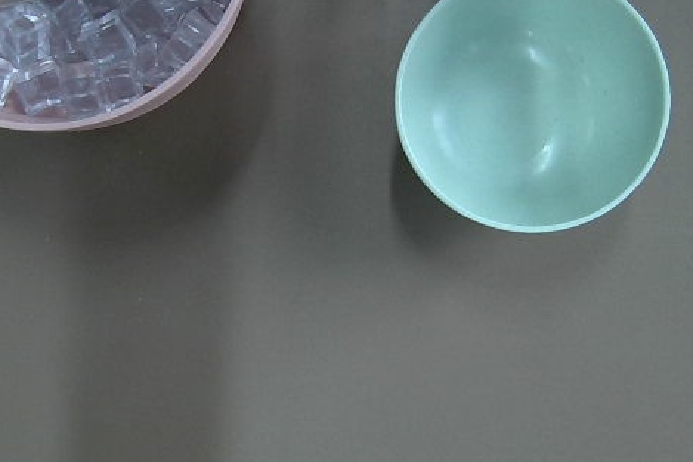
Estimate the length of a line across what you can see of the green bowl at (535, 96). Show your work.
Actual size ≈ 13.6 cm
Edge pixels: (396, 99), (670, 99)
Size in the image = 670 - 396 = 274 px
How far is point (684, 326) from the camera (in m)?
0.393
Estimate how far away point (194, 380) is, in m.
0.406
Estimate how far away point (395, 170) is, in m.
0.405
